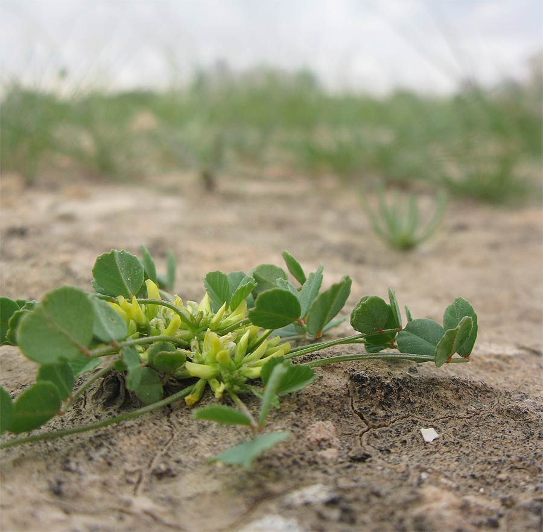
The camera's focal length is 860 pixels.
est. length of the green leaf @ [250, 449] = 14 mm
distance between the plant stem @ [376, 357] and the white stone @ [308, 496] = 37 mm
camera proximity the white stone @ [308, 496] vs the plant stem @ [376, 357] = the white stone
